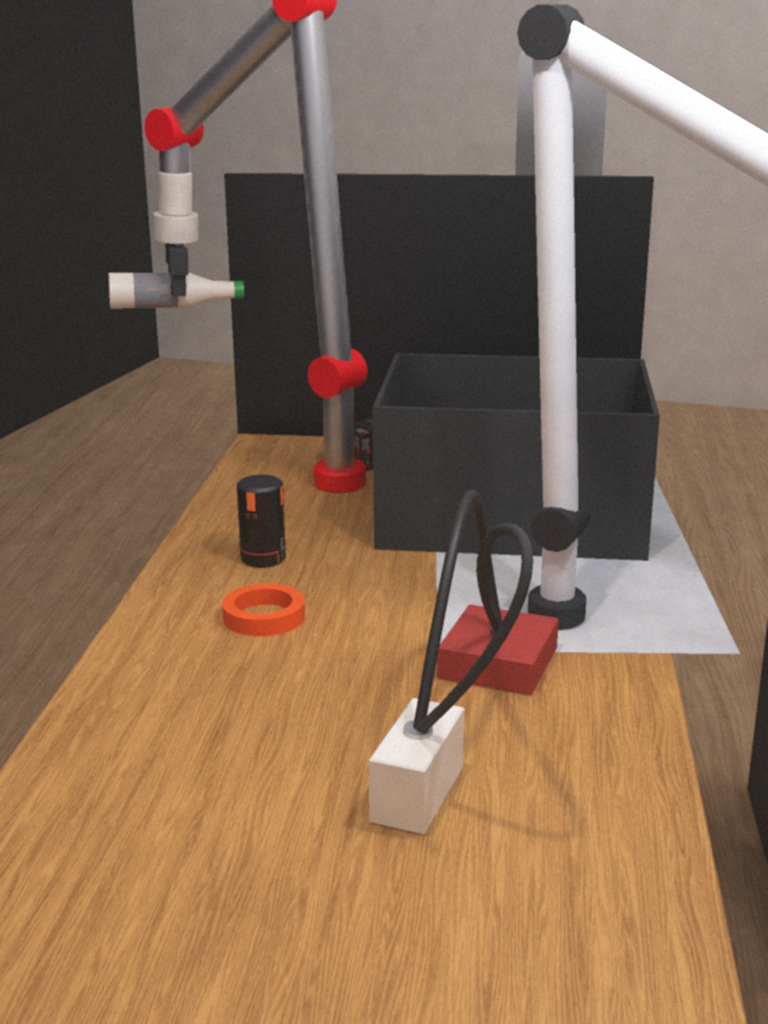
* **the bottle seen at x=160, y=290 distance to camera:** 216 cm
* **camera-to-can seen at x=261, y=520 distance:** 177 cm
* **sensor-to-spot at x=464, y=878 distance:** 116 cm
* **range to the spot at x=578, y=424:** 175 cm
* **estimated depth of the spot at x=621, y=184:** 216 cm
